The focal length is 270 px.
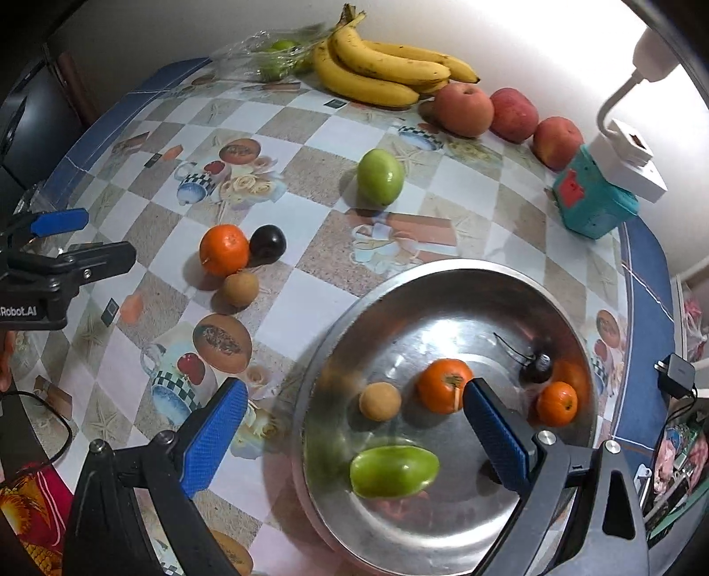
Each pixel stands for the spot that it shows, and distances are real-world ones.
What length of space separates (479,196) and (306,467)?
0.269 m

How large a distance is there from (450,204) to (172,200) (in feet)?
0.915

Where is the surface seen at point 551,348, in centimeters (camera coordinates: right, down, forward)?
(16.4, 3.7, 18.0)

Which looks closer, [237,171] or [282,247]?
[282,247]

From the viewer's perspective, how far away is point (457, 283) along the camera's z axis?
0.180 meters

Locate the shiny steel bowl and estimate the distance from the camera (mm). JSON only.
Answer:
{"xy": [443, 283], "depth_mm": 178}

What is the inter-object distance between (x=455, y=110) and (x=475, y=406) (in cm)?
29.3

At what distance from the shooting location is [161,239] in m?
0.209

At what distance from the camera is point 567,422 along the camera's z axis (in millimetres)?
148

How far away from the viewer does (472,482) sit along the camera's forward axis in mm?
159

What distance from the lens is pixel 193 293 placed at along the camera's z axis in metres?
0.195

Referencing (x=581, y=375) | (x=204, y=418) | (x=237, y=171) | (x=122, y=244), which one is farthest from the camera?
(x=237, y=171)

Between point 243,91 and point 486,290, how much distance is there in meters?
0.410

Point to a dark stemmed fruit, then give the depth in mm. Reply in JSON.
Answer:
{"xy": [536, 363], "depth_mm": 172}

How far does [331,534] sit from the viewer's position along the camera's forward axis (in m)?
0.119

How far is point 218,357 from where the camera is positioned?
0.181m

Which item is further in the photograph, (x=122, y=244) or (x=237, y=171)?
(x=237, y=171)

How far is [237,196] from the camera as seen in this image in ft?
0.734

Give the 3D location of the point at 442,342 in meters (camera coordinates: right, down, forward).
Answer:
(0.066, 0.028, 0.190)
